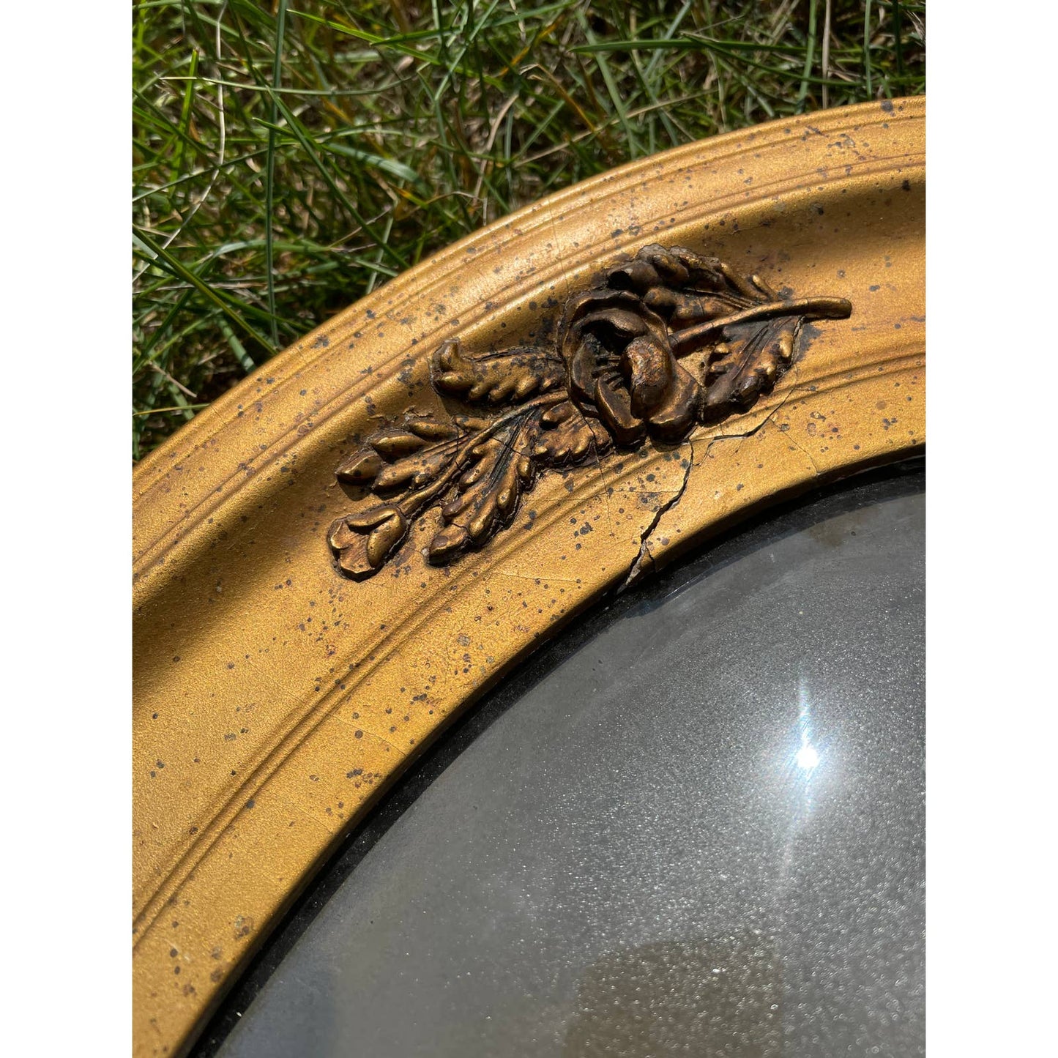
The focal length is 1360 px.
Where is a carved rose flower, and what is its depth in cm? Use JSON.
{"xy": [627, 367], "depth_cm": 30.6}
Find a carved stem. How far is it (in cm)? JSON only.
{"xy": [763, 312], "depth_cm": 31.5}
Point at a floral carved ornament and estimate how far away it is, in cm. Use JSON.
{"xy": [573, 398], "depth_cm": 30.8}
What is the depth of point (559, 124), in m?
0.387
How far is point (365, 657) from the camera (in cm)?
29.6
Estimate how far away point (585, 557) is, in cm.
30.2
